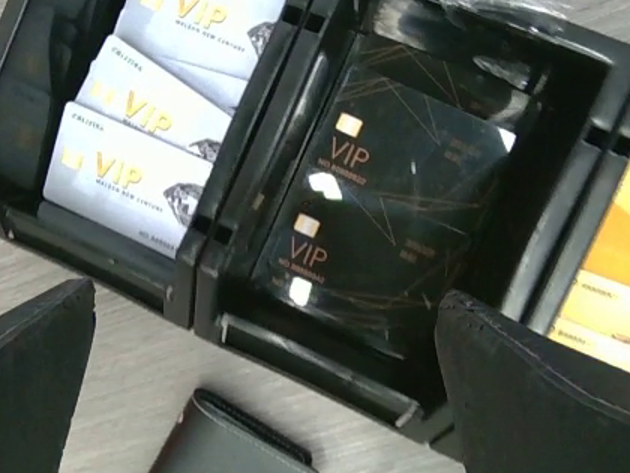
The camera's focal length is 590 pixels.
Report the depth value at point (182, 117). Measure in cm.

Point (182, 117) has a depth from the camera of 28 cm.

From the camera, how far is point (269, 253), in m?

The camera is separated from point (269, 253) by 0.29 m.

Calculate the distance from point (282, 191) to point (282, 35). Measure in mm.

The distance separating point (282, 191) and point (282, 35) is roughly 82 mm.

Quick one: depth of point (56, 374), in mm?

Relative to the camera, point (56, 374) sits at a depth of 121 mm.

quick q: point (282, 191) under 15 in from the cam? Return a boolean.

true

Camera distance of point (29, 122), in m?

Seen from the camera, point (29, 122) lies at a depth of 0.27 m.

